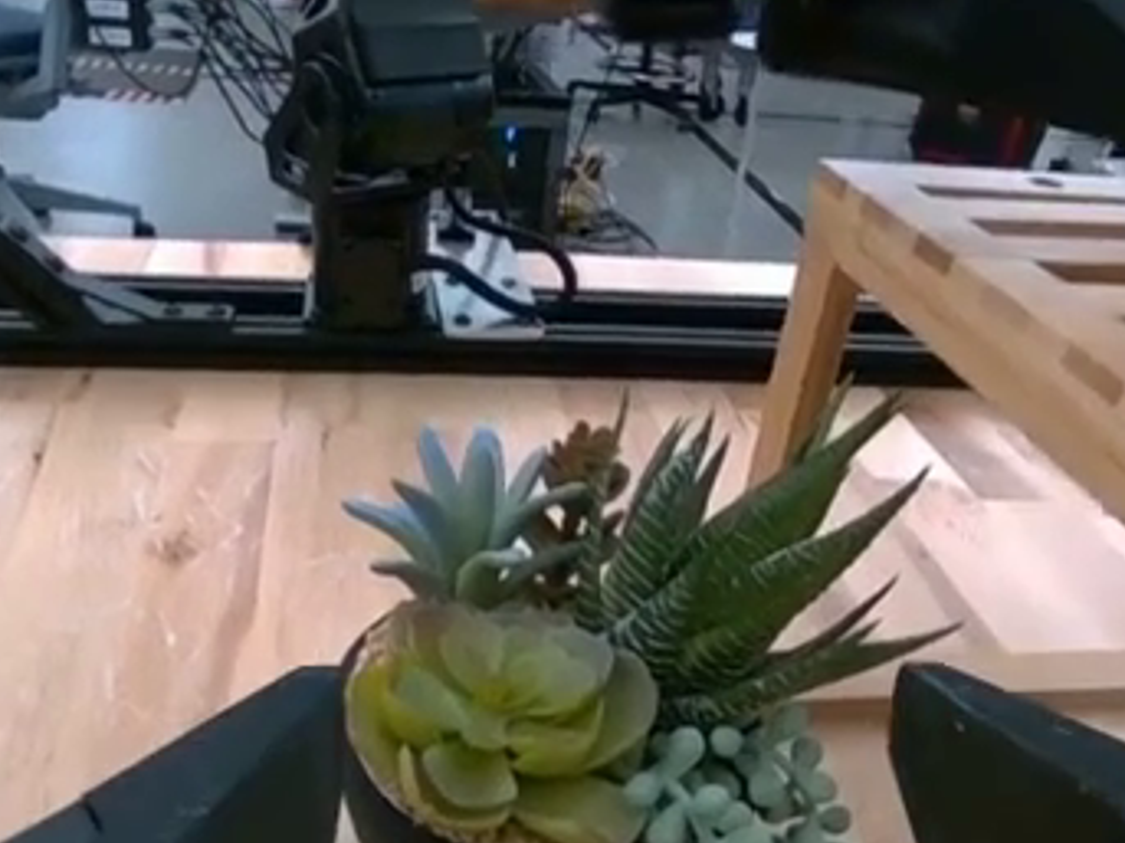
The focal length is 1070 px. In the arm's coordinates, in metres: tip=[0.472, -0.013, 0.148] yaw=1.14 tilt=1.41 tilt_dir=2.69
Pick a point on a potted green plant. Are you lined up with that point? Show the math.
Potted green plant: pixel (601, 815)
Going straight down, the gripper lands: below the picture
Gap right in the picture ≈ 0.012 m
Gap up in the picture ≈ 0.072 m
Picture right, in the arm's axes = (cos(yaw), sin(yaw)) = (cos(1.14), sin(1.14)) = (0.418, 0.909)
Picture up, in the arm's axes = (-sin(yaw), cos(yaw)) = (-0.909, 0.418)
Move = gap right × picture right + gap up × picture up = 0.012 × (0.418, 0.909) + 0.072 × (-0.909, 0.418) = (-0.060, 0.041) m
New position = tip + move = (0.472, -0.013) + (-0.060, 0.041) = (0.412, 0.028) m
Length of the move = √((-0.060)² + 0.041²) = 0.073 m
Lined up (within 0.02 m)? 0.073 ≥ 0.02, so no
